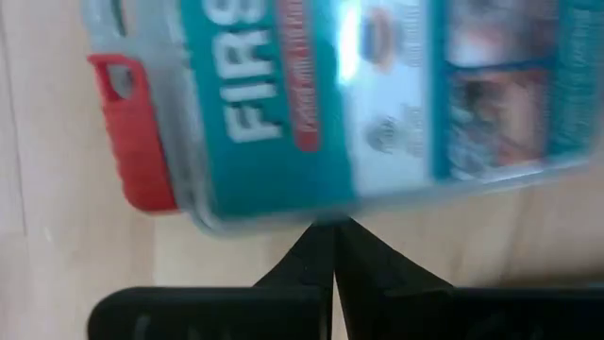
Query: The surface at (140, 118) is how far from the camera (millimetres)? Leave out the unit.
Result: 69
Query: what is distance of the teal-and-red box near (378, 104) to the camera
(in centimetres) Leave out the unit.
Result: 7.0
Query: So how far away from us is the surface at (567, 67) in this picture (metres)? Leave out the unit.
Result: 0.076
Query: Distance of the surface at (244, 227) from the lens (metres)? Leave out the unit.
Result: 0.073
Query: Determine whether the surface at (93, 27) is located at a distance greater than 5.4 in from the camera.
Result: No
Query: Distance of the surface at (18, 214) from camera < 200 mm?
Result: Yes
